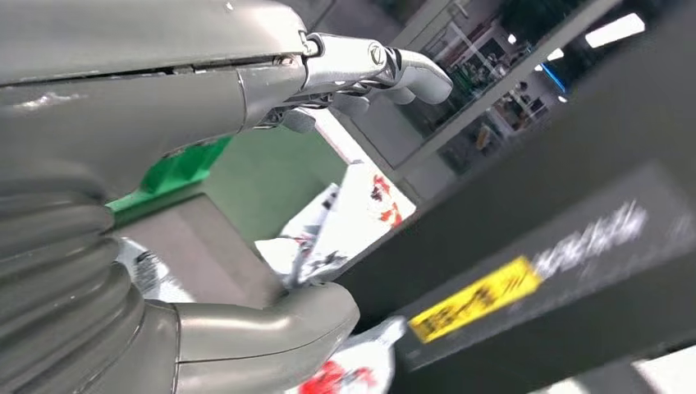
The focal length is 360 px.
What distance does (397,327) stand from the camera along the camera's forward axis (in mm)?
258

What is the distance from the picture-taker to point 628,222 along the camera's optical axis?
0.18 meters

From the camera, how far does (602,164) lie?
182mm

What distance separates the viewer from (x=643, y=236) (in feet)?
0.61

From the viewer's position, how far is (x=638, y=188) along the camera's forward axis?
7.05 inches

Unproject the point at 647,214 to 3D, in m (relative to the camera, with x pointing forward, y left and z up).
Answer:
(0.181, -0.154, -0.008)

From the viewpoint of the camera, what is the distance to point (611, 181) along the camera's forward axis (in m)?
0.18

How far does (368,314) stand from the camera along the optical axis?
26.9 centimetres

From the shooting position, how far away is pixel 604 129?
0.581ft

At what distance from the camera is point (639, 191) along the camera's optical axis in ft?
0.59

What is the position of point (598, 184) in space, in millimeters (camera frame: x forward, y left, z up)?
(185, -132, 8)
